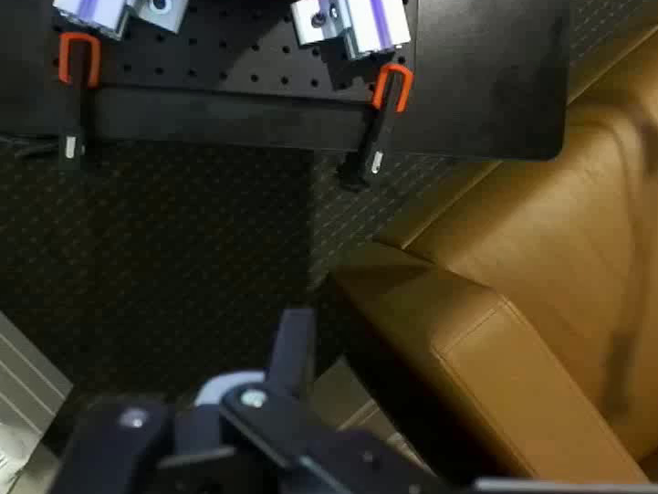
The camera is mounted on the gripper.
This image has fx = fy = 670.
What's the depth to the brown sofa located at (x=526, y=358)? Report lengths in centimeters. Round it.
Approx. 68 centimeters.
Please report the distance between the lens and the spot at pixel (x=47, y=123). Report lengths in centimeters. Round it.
Approx. 56 centimeters.
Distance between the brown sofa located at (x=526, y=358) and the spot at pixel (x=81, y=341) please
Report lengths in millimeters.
Approx. 934 millimeters.
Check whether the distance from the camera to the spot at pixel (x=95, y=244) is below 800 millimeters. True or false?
False.
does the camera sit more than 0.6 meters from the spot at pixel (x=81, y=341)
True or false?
True.
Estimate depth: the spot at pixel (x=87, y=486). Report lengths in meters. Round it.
Approx. 0.09 meters.
